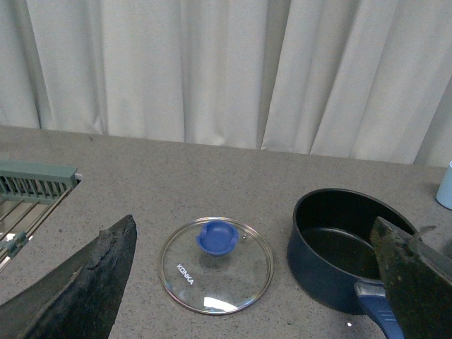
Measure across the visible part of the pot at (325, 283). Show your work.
Real span ≈ 17.8 cm
Opposite edges: (343, 311), (357, 192)
Apparent span = √((357 − 343)² + (311 − 192)²) = 120 px
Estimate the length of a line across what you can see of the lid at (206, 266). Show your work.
Real span ≈ 16.9 cm
Opposite edges: (158, 266), (273, 266)
Apparent span = 273 − 158 = 115 px
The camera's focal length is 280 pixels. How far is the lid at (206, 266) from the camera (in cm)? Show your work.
Distance from the camera = focal length × real span ÷ apparent span = 280 × 16.9 ÷ 115 = 41.1 cm
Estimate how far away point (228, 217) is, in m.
0.509
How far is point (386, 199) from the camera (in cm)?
59.0
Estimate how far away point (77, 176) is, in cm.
59.0
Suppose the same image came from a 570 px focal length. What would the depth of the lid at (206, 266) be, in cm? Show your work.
Distance from the camera = focal length × real span ÷ apparent span = 570 × 16.9 ÷ 115 = 83.8 cm
